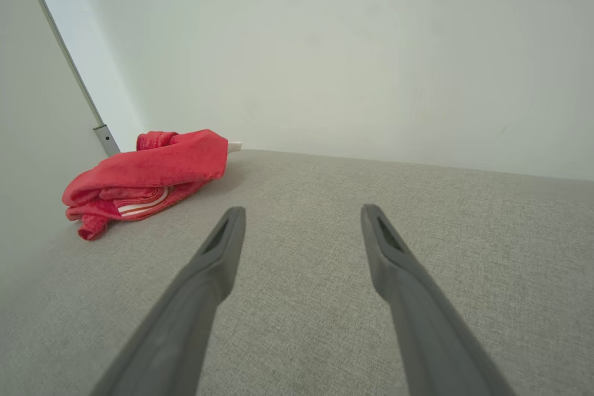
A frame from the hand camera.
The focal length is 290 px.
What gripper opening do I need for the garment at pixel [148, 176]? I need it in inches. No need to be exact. approximately 3 in
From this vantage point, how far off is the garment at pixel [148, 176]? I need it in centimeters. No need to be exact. approximately 35 cm
